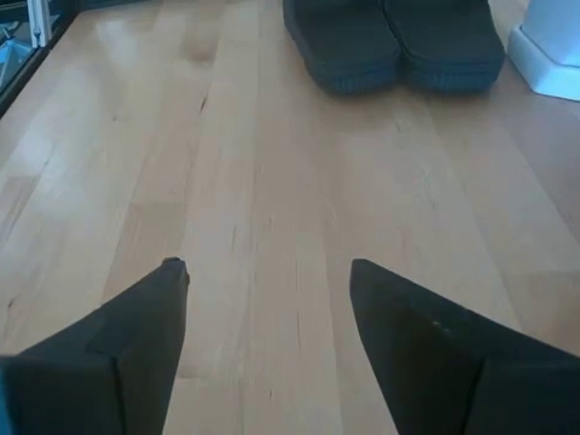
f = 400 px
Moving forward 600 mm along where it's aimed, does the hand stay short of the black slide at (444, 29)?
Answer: no
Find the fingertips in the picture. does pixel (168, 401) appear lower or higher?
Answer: lower
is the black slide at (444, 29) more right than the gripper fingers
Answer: yes
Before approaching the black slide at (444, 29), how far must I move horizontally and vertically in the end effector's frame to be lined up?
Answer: right by 167 mm, up by 89 mm
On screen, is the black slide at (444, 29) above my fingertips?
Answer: yes
